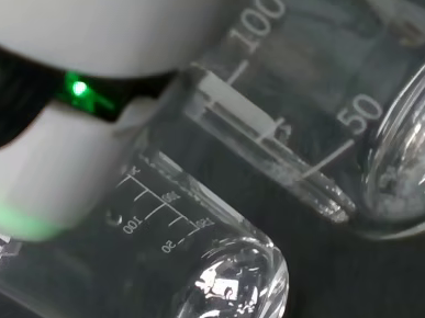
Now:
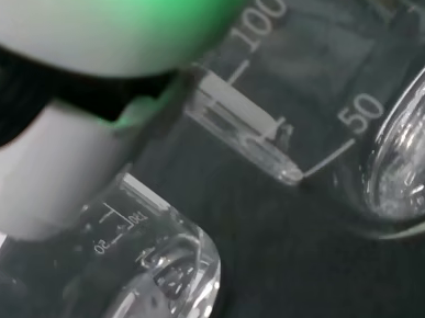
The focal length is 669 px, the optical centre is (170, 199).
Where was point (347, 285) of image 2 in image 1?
[424, 299]
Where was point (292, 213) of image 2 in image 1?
[355, 224]
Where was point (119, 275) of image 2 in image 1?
[189, 274]
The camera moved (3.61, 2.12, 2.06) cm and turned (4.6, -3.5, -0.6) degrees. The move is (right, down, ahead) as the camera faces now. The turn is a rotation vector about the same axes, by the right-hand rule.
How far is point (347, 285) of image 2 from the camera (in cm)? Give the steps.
Same point in image 1: (424, 299)
Lens distortion: small
With the camera's turn undone = (424, 299) rotated by (-4.6, 3.5, 0.6) degrees = (475, 361)
Parallax in x = 475 - 347 = 128 px
Pixels from centre = 475 - 170 = 305 px
Depth = (focal length · move right - pixels from centre · move ahead) / parallax = (669 · 3.61 - 305 · 2.06) / 128 = (2415.09 - 628.3) / 128 = 1786.79 / 128 = 14.0 cm
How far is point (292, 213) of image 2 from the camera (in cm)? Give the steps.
Same point in image 1: (355, 224)
Lens distortion: small
With the camera's turn undone = (355, 224) rotated by (-4.6, 3.5, 0.6) degrees = (401, 281)
Parallax in x = 401 - 292 = 109 px
Pixels from centre = 401 - 170 = 231 px
Depth = (focal length · move right - pixels from centre · move ahead) / parallax = (669 · 3.61 - 231 · 2.06) / 109 = (2415.09 - 475.86) / 109 = 1939.23 / 109 = 17.8 cm
